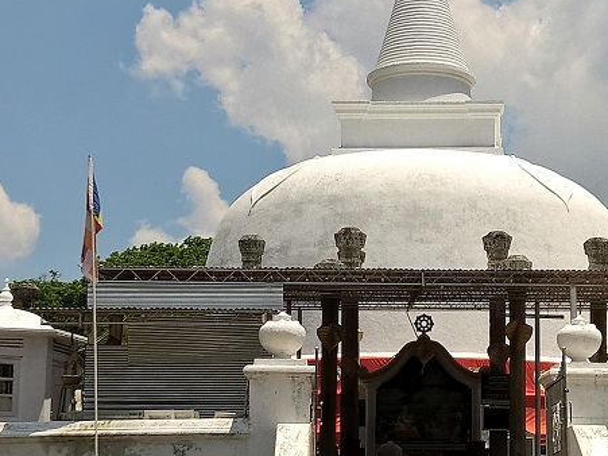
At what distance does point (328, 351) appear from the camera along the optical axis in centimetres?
1787

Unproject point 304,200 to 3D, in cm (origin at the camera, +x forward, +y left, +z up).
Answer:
(2747, -1, 54)

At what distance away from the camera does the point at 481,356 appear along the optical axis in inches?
941

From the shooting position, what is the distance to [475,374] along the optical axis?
19.9 m

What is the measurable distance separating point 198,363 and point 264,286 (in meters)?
2.65

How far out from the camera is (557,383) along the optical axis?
586 inches

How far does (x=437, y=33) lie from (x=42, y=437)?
20768 millimetres

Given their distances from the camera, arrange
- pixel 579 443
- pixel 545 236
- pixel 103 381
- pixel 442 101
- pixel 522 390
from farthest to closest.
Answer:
pixel 442 101, pixel 545 236, pixel 103 381, pixel 522 390, pixel 579 443

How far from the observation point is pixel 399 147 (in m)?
30.8

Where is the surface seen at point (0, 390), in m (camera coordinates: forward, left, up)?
(22.17, 4.78, -2.57)

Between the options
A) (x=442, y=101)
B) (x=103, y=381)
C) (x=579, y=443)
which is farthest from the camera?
(x=442, y=101)

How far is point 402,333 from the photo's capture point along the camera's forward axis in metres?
24.5

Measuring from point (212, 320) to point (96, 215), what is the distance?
6266mm

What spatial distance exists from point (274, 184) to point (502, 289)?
441 inches

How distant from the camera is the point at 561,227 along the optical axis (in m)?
26.6

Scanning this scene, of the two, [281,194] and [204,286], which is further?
[281,194]

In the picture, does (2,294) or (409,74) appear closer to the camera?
(2,294)

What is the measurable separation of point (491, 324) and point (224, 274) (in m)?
4.05

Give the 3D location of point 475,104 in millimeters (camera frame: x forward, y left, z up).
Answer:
(30715, -3804, 2739)

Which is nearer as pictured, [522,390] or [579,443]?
[579,443]

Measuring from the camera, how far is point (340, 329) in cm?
1780

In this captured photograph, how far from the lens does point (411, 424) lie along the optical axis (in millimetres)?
19946

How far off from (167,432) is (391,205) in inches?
505
